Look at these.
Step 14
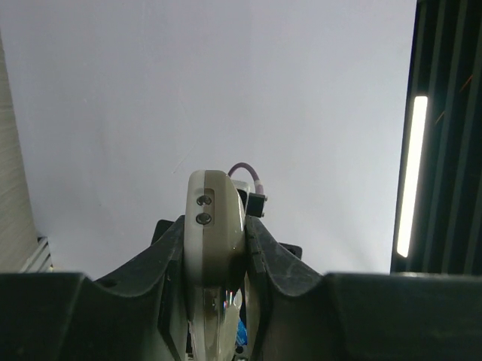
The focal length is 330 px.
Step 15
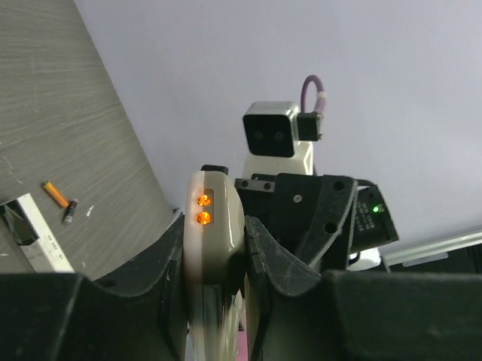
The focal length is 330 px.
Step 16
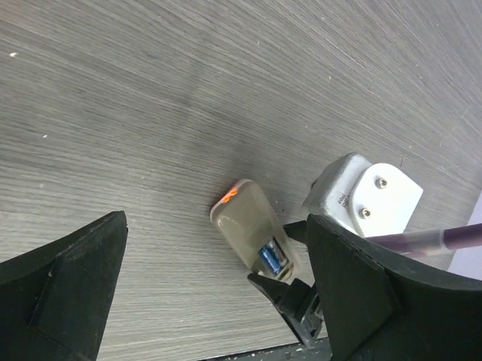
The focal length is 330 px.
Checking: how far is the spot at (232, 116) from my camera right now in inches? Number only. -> 10
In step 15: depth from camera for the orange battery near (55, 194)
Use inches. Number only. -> 17
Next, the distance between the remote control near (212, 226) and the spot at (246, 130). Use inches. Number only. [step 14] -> 27
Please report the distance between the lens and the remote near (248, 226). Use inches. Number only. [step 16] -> 11
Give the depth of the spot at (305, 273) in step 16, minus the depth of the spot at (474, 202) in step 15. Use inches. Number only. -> -17
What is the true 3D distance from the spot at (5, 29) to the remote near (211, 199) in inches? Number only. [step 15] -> 20
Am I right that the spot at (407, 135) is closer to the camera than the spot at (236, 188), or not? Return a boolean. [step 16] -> False
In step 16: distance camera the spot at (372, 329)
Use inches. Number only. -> 3
